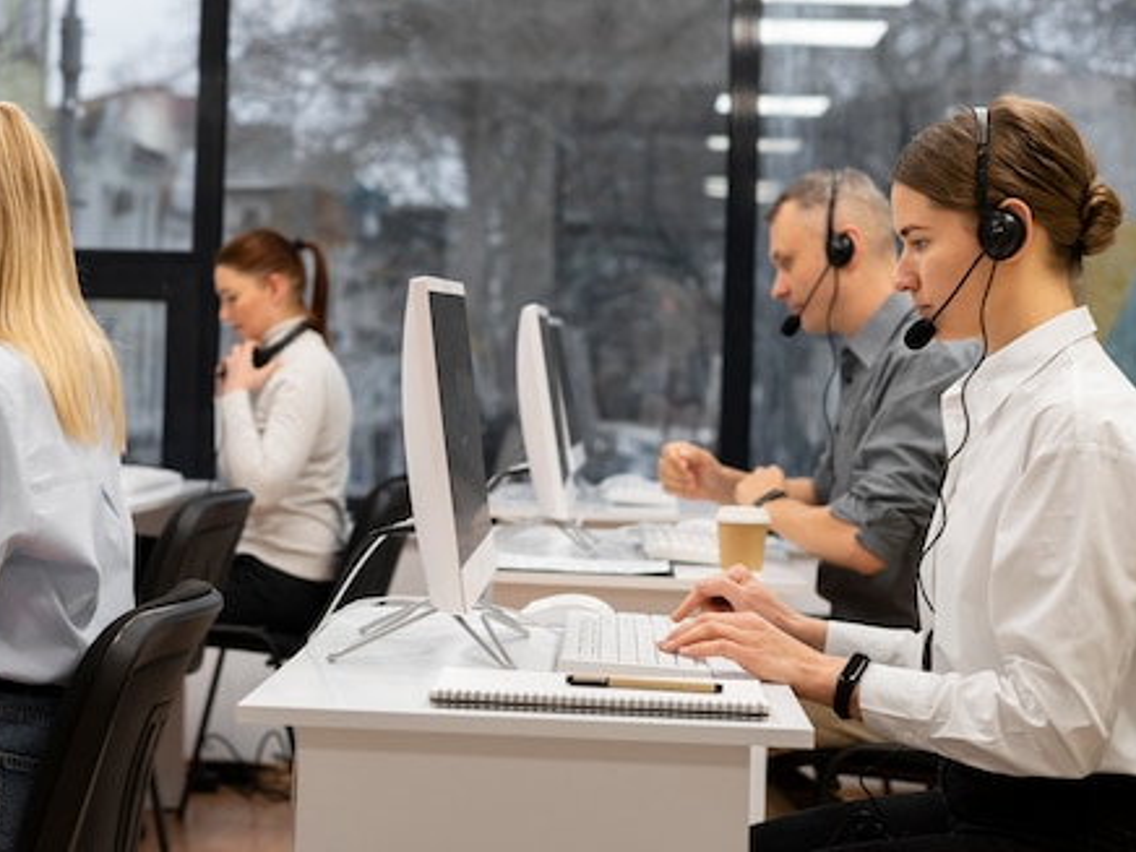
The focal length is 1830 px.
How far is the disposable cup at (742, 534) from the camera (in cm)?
286.9
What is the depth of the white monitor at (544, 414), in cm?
336.5
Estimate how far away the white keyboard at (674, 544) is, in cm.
327.5
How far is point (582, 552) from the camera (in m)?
3.29
